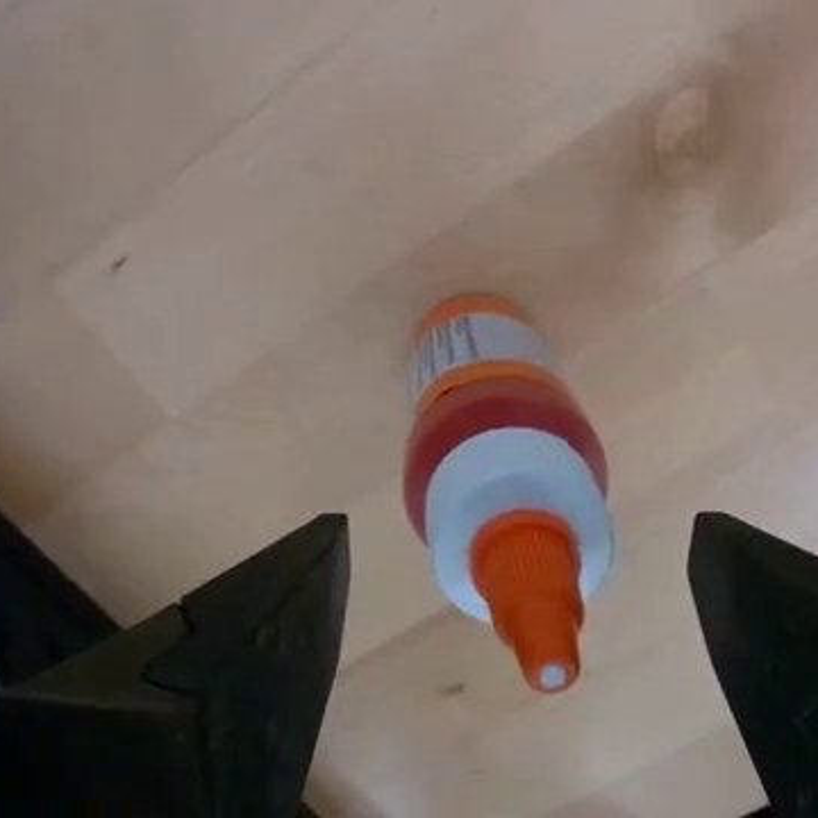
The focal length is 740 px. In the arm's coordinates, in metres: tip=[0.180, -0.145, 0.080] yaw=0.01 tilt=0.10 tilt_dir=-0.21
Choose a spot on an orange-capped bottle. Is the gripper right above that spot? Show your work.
Orange-capped bottle: at (496, 464)
Spot straight below the gripper: (497, 545)
Error right in the image ≈ 0.001 m
Error up in the image ≈ 0.010 m
Image right, in the arm's axes = (cos(yaw), sin(yaw)) = (cos(0.01), sin(0.01)) = (1.000, 0.010)
Image up, in the arm's axes = (-sin(yaw), cos(yaw)) = (-0.010, 1.000)
Move = error right × image right + error up × image up = 0.001 × (1.000, 0.010) + 0.010 × (-0.010, 1.000) = (0.001, 0.010) m
New position = tip + move = (0.180, -0.145) + (0.001, 0.010) = (0.181, -0.135) m
Length of the move = √(0.001² + 0.010²) = 0.010 m
Lined up (within 0.02 m)? 0.010 < 0.02, so yes
